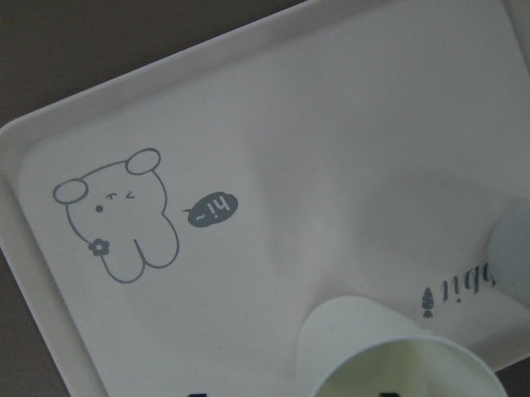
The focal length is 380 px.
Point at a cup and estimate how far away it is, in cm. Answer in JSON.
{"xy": [508, 248], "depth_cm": 19.6}
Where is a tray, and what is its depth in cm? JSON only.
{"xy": [330, 150], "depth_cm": 21.1}
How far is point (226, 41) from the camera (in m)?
0.197
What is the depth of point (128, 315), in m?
0.209
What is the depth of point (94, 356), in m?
0.209
